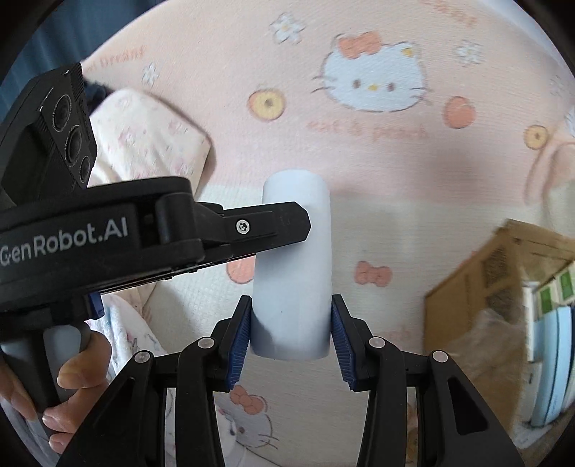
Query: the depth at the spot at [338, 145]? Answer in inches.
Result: around 15.2 inches
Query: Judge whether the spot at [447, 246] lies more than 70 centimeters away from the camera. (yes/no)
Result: no
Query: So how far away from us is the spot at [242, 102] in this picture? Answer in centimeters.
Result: around 34.1 centimeters
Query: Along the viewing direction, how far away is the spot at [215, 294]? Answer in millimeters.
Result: around 332 millimeters
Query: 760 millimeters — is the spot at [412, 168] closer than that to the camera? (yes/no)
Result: yes
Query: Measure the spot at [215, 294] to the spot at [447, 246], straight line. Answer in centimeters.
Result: around 40.2 centimeters
